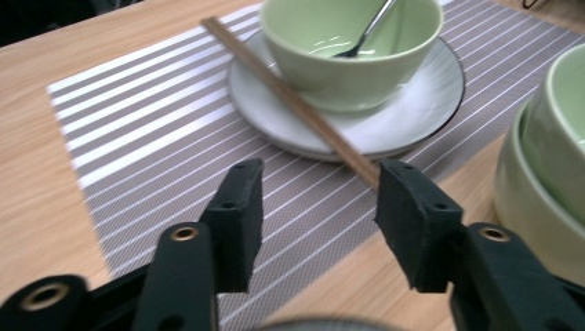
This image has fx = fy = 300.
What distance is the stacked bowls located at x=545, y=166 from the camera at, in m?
Its depth is about 0.124 m.
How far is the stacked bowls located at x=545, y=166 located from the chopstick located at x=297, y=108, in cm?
Roughly 13.6 cm.
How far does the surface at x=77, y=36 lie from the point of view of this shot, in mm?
Looks like 345 mm.
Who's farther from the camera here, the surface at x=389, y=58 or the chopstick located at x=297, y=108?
The farther one is the chopstick located at x=297, y=108.
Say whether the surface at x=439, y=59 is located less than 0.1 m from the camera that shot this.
no
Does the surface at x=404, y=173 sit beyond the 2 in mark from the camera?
yes
